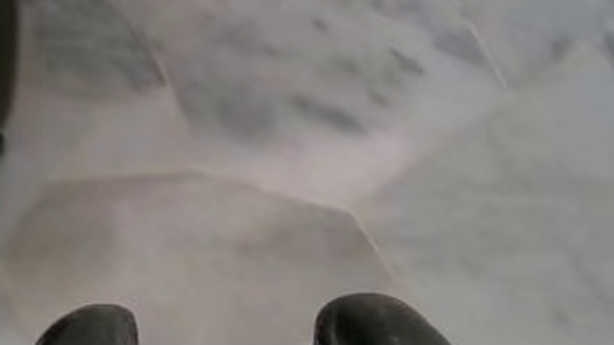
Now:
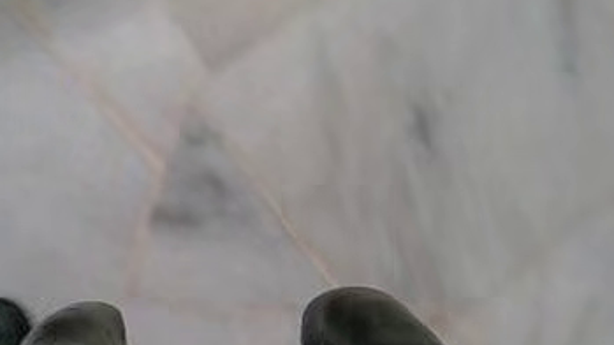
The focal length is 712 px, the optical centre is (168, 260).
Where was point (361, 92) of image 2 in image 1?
out of view
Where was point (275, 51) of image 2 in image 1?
out of view
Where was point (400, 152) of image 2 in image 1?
out of view
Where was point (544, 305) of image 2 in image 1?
out of view
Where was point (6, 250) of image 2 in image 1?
out of view
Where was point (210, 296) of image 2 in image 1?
out of view
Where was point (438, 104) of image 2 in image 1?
out of view
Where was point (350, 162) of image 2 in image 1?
out of view
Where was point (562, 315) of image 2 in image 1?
out of view
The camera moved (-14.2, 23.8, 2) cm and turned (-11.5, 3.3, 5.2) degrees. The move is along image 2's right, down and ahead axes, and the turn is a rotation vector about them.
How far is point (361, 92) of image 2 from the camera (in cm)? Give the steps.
Same point in image 1: out of view, so can't triangulate
Depth by eye ≈ 66.1 cm
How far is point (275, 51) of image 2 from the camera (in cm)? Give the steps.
Same point in image 1: out of view, so can't triangulate
Depth by eye ≈ 65.8 cm
